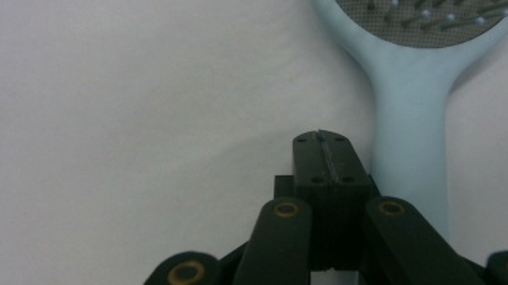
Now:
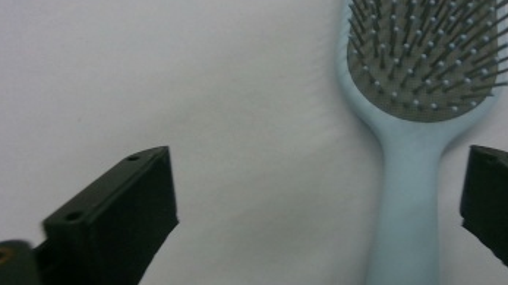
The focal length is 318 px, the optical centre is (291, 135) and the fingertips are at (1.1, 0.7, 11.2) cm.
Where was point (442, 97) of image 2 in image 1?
[454, 11]
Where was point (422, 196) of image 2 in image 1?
[426, 146]
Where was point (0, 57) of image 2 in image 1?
out of view
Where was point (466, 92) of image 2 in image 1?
[485, 4]
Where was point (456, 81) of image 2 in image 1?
out of view
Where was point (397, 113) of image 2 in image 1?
[394, 38]
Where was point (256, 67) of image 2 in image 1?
[208, 5]
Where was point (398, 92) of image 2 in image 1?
[395, 7]
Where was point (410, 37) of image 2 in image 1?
out of view
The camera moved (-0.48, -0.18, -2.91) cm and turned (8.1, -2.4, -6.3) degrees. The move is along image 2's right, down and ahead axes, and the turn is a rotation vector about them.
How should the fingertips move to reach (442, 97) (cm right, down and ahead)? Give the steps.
Same point in image 1: (454, 11)
Lens distortion: small
With the camera's turn undone = (454, 11) rotated by (-8.1, 2.4, 6.3) degrees = (474, 77)
Shift in x = 474 - 442 = 32 px
Pixels from centre = 474 - 291 = 183 px
Depth = (focal length * move right - pixels from centre * move ahead) / shift = (318 * (-0.48) - 183 * (-2.91)) / 32 = (-152.64 - (-532.53)) / 32 = 379.89 / 32 = 11.9 cm
Right of the camera = (x - centre x) * depth / focal length = (442 - 291) * 11.9 / 318 = 5.7 cm
Down from the camera = (y - centre y) * depth / focal length = (97 - 135) * 11.9 / 318 = -1.4 cm
From the fingertips = (right, down, depth) - fingertips = (5.7, -1.4, 11.9) - (1.1, 0.7, 11.2) = (4.6, -2.1, 0.7) cm
Would closing now pinch that exact spot? no
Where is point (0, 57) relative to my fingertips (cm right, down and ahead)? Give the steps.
Same point in image 1: out of view, so can't triangulate
Depth ~ 17.5 cm
Right of the camera ~ -16.2 cm
Down from the camera ~ -4.3 cm
From the fingertips = (right, down, depth) - fingertips = (-16.2, -4.3, 17.5) - (1.1, 0.7, 11.2) = (-17.3, -5.0, 6.3) cm
Would closing now pinch that exact spot? no
